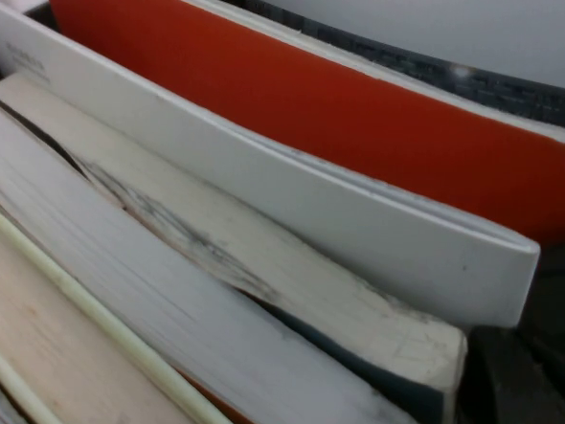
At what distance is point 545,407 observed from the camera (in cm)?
8.3

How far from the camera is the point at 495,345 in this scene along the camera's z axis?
10.2cm

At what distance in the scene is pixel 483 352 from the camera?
101 millimetres

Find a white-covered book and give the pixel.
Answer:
(290, 209)

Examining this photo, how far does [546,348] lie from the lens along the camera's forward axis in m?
0.101

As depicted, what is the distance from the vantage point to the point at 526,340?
105 millimetres

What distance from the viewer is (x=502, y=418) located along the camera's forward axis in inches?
3.13
